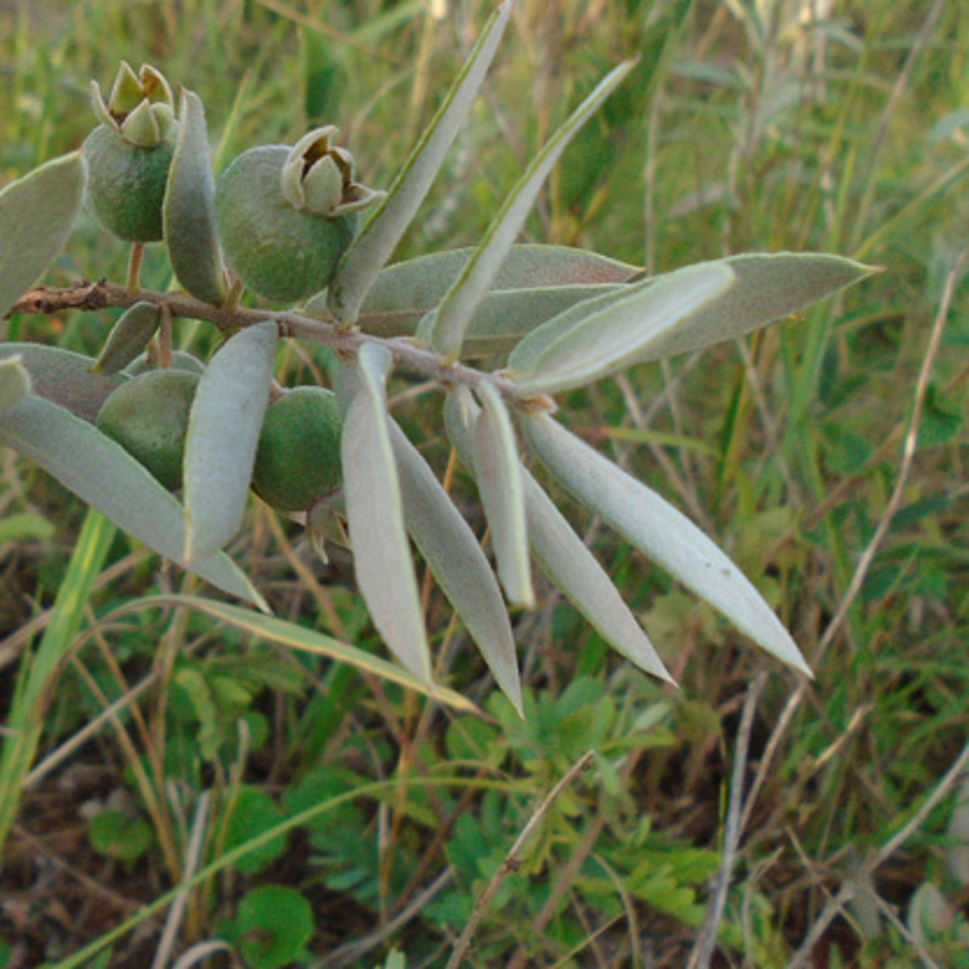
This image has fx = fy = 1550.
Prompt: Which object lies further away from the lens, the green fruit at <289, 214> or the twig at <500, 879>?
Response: twig

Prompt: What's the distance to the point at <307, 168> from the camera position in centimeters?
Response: 23.7

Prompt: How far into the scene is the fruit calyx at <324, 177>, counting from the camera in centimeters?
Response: 23.2

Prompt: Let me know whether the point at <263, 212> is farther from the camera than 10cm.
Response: yes

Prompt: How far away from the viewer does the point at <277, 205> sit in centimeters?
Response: 23.4

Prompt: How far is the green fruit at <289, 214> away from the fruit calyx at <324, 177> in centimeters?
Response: 0.8

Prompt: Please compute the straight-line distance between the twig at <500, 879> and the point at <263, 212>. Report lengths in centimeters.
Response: 14.2

